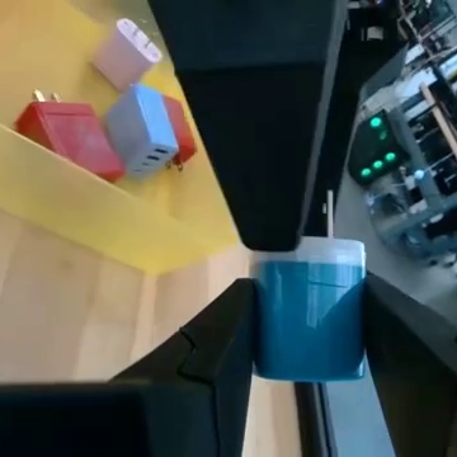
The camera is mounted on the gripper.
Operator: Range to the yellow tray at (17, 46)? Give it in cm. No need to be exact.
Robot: The yellow tray at (17, 46) sits about 31 centimetres away.
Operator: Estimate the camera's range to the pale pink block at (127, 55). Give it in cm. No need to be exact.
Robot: Maybe 35 centimetres.
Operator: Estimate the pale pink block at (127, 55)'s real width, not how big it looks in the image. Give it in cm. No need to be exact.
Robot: Roughly 5 centimetres.
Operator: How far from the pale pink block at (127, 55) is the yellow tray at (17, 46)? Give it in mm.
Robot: I'd say 80 millimetres.
